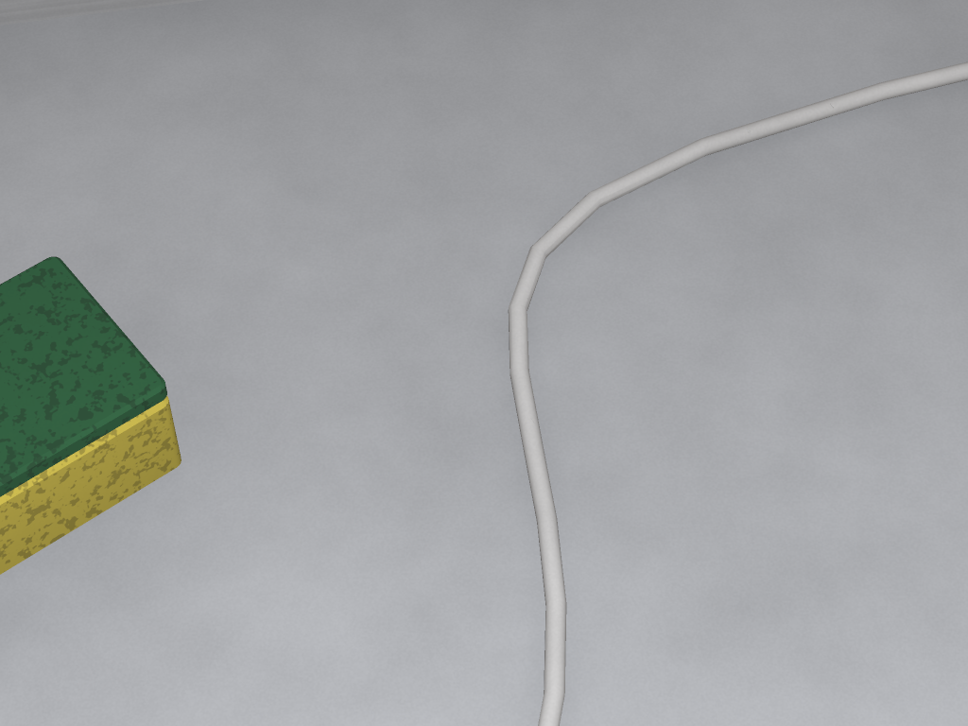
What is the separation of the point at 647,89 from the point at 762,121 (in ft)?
0.12

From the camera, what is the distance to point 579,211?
668 millimetres

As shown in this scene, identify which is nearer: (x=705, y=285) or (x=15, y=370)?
(x=15, y=370)

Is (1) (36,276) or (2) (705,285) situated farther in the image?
(2) (705,285)

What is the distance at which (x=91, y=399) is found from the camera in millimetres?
591

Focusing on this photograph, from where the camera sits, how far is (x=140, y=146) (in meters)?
0.69

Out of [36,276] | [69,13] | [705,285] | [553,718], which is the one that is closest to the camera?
[553,718]

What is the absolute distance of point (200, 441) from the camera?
62.9 cm

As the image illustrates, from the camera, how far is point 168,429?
1.992 ft

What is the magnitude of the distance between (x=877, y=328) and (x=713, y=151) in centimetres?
7.6

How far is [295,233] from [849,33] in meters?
0.18

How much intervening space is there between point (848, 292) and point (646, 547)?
4.05 inches

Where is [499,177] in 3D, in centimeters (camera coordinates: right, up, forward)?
(0.5, 5.4, 68.3)

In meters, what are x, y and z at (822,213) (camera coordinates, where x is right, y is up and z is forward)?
(0.097, 0.043, 0.673)

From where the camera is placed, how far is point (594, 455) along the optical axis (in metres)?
0.62

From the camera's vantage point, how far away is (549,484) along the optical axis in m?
0.61

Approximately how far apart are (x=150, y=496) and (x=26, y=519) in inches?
1.47

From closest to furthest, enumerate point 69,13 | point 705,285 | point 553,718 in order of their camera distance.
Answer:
1. point 553,718
2. point 705,285
3. point 69,13

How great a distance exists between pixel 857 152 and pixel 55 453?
254mm

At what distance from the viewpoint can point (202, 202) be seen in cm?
67.9

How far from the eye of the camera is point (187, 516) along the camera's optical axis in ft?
2.02

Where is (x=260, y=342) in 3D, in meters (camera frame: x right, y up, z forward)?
(-0.062, 0.006, 0.648)
